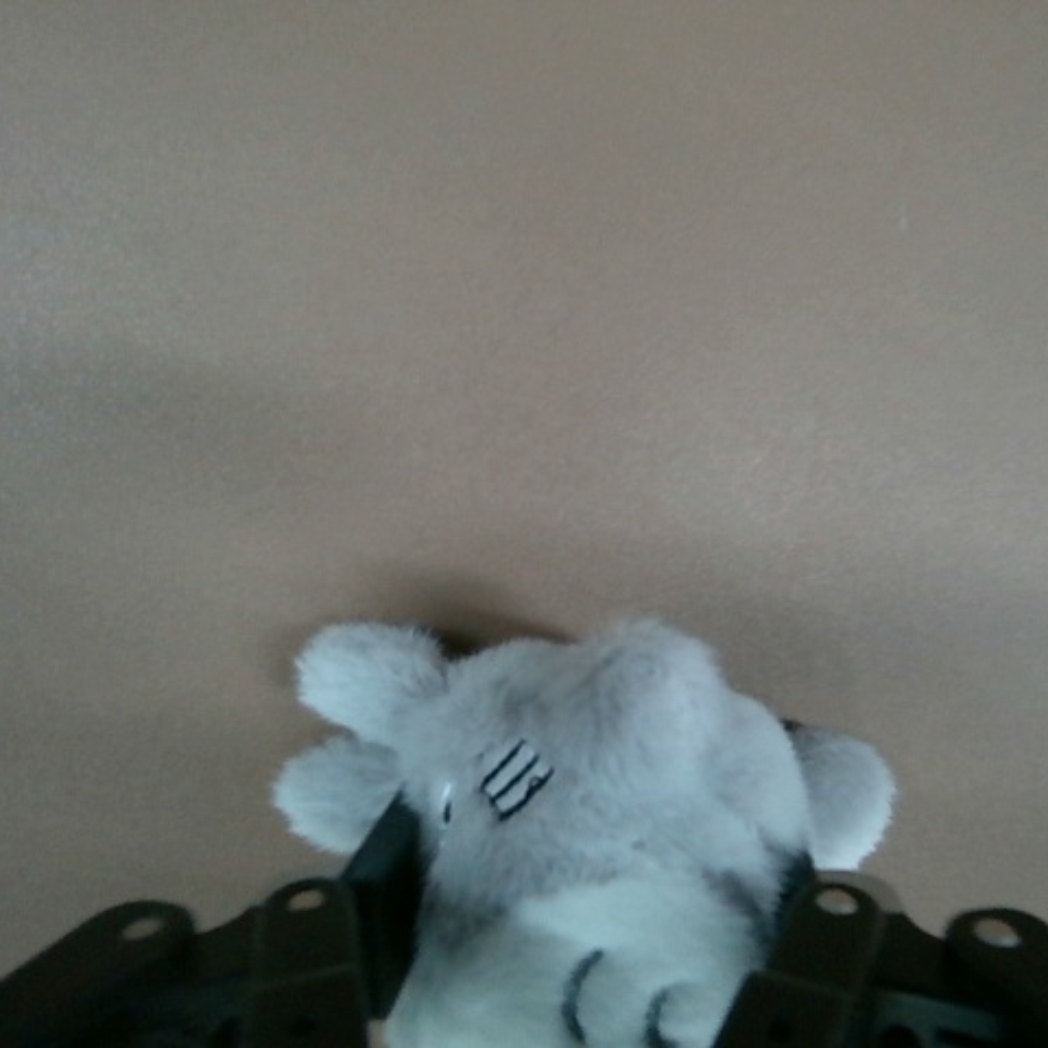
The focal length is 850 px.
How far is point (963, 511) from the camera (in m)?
0.192
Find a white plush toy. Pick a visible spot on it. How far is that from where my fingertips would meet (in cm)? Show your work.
Where the fingertips would meet: at (593, 853), depth ~ 16.4 cm
White plush toy: at (623, 813), depth ~ 11.6 cm
Ahead = object depth - fingertip depth = 11.6 - 16.4 = -4.8 cm
Right of the fingertips ~ 0.7 cm
Down from the fingertips ~ -2.4 cm
Distance = sqrt(ahead**2 + right**2 + down**2) = sqrt((-4.8)**2 + 0.7**2 + (-2.4)**2) = 5.4 cm
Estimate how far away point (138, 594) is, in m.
0.154
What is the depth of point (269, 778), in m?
0.161
